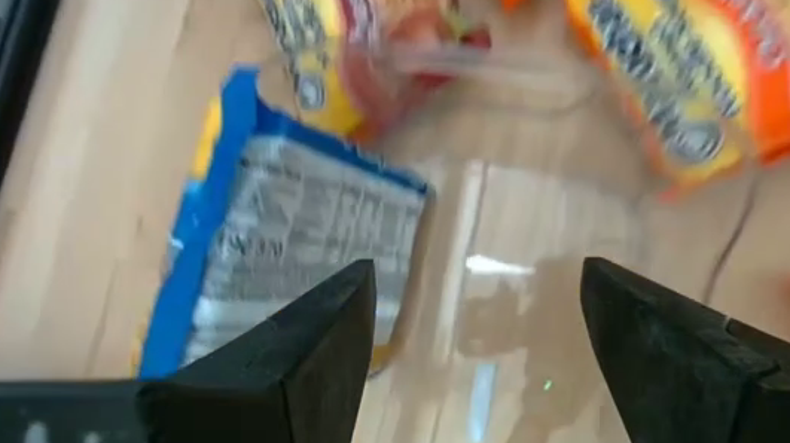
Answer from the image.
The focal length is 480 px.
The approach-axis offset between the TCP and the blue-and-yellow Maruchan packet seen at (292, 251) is five centimetres.
